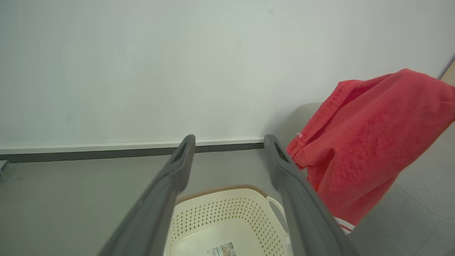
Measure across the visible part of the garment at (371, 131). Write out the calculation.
Physical size ≈ 15.1 cm
Opposite edges: (331, 94), (407, 165)
Size in pixels = √((407 − 331)² + (165 − 94)²) = 104 px
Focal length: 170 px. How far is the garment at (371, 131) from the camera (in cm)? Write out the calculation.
Distance from the camera = focal length × physical size ÷ size in pixels = 170 × 15.1 ÷ 104 = 24.7 cm
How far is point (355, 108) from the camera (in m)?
0.277
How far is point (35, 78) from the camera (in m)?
0.457
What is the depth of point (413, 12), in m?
0.751
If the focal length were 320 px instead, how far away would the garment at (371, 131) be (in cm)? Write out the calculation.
Distance from the camera = focal length × physical size ÷ size in pixels = 320 × 15.1 ÷ 104 = 46.5 cm
